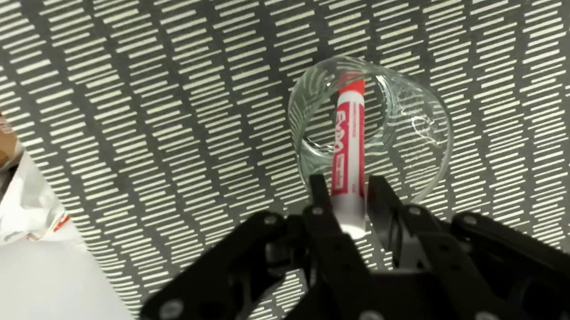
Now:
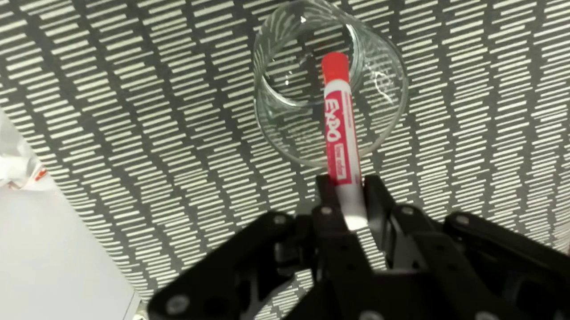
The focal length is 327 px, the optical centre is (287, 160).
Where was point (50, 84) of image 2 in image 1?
[90, 147]
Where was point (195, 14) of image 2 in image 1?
[233, 78]
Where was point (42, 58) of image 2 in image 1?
[84, 123]
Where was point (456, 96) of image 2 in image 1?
[491, 148]
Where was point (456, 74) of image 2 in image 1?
[489, 127]
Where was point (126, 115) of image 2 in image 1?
[161, 175]
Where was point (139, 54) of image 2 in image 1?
[178, 117]
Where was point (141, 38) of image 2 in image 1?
[181, 102]
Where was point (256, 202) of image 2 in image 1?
hidden
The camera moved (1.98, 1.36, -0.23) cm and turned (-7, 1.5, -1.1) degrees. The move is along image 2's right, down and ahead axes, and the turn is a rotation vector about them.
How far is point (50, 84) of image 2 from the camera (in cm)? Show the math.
Same point in image 1: (90, 147)
Lens distortion: small
With the camera's turn undone = (90, 147) rotated by (7, -1.5, 1.1) degrees = (76, 102)
Parallax in x = 76 - 50 = 26 px
Pixels from centre = 76 - 287 = -211 px
Depth = (focal length * move right - pixels from centre * move ahead) / parallax = (327 * 1.98 - (-211) * (-0.23)) / 26 = (647.46 - 48.53) / 26 = 598.93 / 26 = 23.0 cm
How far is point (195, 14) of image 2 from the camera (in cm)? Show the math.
Same point in image 1: (233, 78)
Lens distortion: small
With the camera's turn undone = (233, 78) rotated by (7, -1.5, 1.1) degrees = (224, 32)
Parallax in x = 224 - 195 = 29 px
Pixels from centre = 224 - 287 = -63 px
Depth = (focal length * move right - pixels from centre * move ahead) / parallax = (327 * 1.98 - (-63) * (-0.23)) / 29 = (647.46 - 14.49) / 29 = 632.97 / 29 = 21.8 cm
